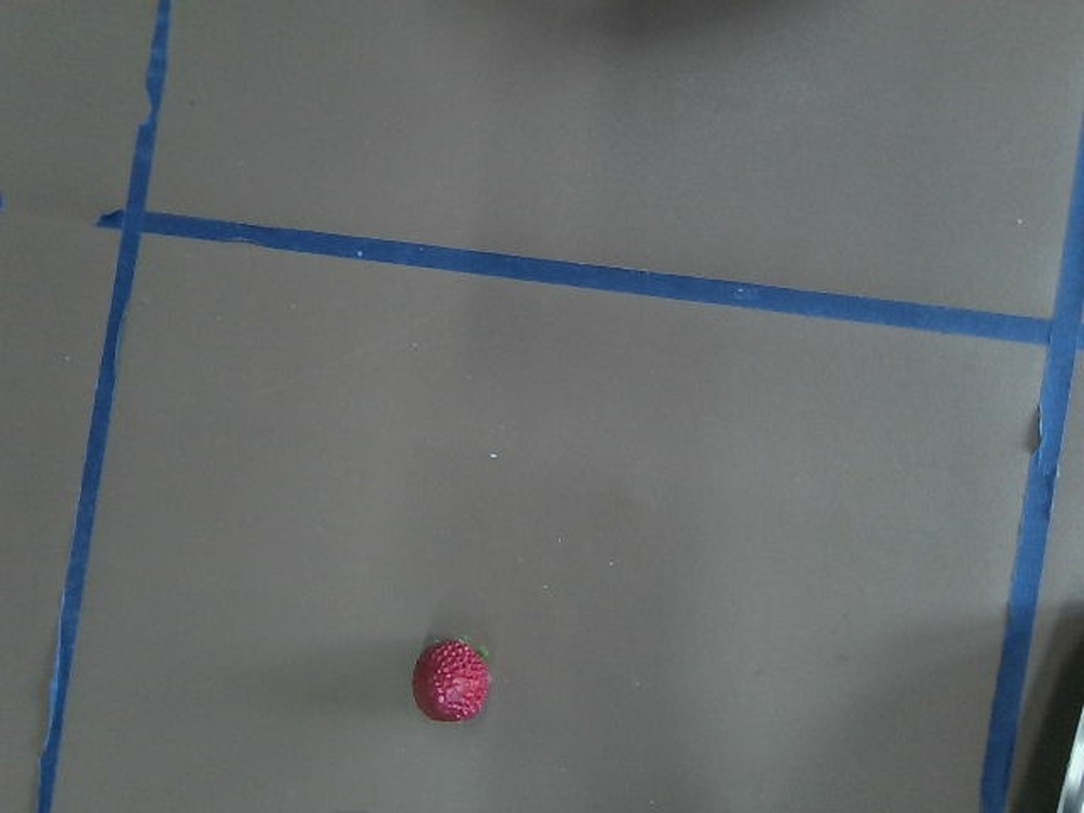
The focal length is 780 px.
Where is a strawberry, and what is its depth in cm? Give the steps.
Pixel: (449, 669)
Opposite edges: (451, 641), (451, 720)
Span in the image = 720 - 641 = 79 px
Real span ~ 3.0 cm
Distance from the camera = focal length * real span / span in the image = 780 * 3.0 / 79 = 29.6 cm
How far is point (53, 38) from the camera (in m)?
0.374
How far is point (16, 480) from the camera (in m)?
0.371
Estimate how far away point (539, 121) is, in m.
0.335
